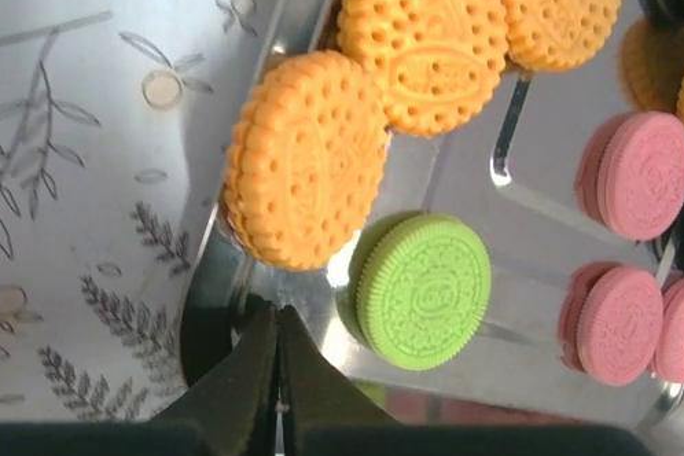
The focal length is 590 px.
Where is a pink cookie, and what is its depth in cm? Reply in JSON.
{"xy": [618, 323], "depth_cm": 21.4}
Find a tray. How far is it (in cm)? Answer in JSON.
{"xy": [489, 172], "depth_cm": 18.1}
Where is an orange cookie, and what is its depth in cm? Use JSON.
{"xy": [420, 17], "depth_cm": 13.9}
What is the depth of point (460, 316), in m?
0.17
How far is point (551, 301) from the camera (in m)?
0.21
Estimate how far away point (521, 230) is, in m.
0.19
